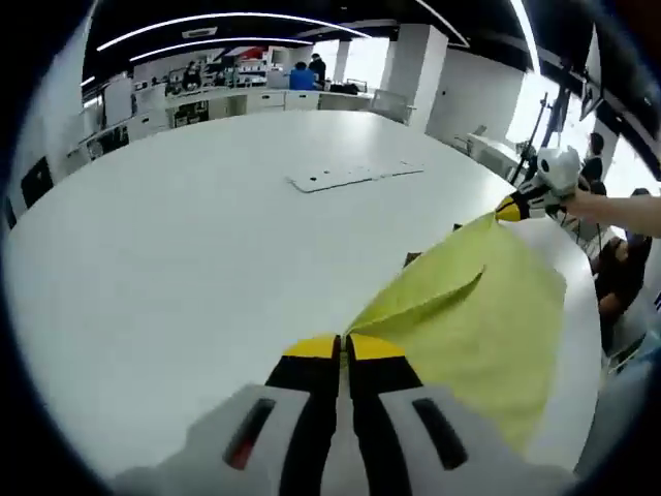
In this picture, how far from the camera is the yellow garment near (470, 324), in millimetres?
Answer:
152 millimetres
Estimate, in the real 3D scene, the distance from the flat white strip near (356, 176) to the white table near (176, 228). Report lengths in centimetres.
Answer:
27.0 centimetres
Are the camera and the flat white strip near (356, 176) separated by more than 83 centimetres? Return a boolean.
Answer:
False
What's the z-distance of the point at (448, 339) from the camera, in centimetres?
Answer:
13.7 centimetres
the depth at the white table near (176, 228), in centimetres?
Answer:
18.9 centimetres
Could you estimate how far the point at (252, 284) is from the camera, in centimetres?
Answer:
16.2 centimetres
